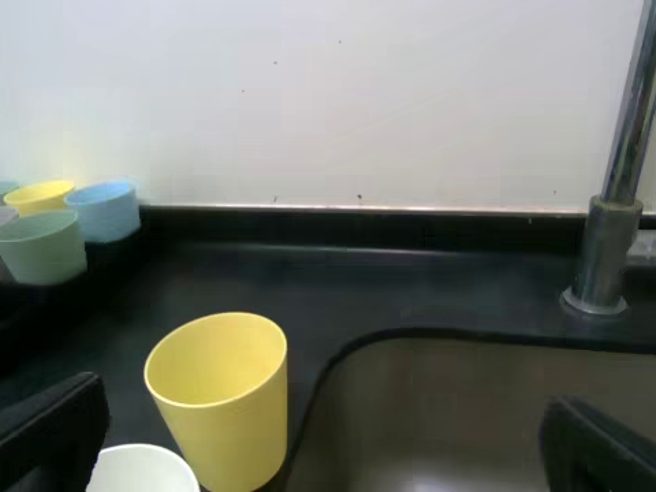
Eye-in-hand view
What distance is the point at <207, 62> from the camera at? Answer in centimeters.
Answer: 47.0 cm, roughly.
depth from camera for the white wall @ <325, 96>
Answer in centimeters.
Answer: Looks like 46.0 cm.
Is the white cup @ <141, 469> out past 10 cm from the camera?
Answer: Yes.
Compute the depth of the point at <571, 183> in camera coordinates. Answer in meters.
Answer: 0.447 m, roughly.
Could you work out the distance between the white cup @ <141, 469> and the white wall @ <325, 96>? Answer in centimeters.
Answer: They're about 36.5 cm apart.
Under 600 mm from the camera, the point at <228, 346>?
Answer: Yes.
